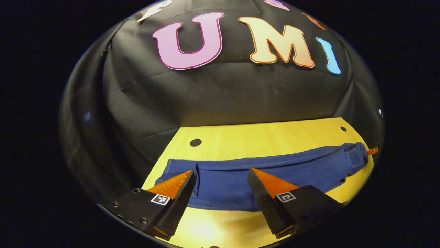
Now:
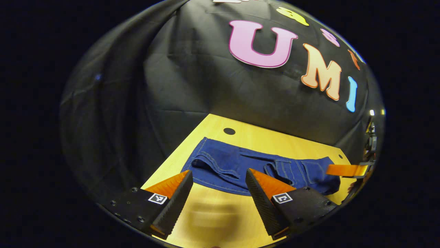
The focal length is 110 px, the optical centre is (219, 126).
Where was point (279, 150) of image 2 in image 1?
[252, 149]
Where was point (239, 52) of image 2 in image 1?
[171, 61]
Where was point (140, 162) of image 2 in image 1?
hidden
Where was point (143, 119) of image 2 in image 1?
[131, 150]
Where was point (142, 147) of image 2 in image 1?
[141, 172]
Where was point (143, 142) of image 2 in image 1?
[140, 168]
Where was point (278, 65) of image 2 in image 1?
[215, 55]
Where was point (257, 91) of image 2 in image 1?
[208, 92]
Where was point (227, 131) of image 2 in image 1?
[193, 143]
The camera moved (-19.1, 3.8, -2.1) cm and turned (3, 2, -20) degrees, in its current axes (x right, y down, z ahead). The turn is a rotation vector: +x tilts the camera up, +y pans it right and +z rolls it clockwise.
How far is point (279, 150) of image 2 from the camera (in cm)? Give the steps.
Match in image 1: (252, 149)
Lens distortion: too large to triangulate
Depth by eye ≈ 41.9 cm
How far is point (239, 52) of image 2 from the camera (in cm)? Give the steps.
Match in image 1: (171, 61)
Lens distortion: too large to triangulate
Depth by eye ≈ 38.7 cm
